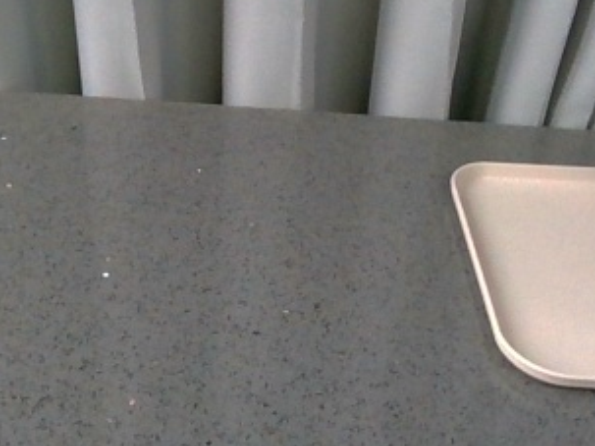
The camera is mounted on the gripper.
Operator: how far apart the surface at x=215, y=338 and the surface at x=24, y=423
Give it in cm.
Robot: 11.3 centimetres
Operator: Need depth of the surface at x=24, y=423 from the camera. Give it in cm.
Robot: 38.2 centimetres
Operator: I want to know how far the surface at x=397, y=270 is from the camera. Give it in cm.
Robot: 50.8 centimetres
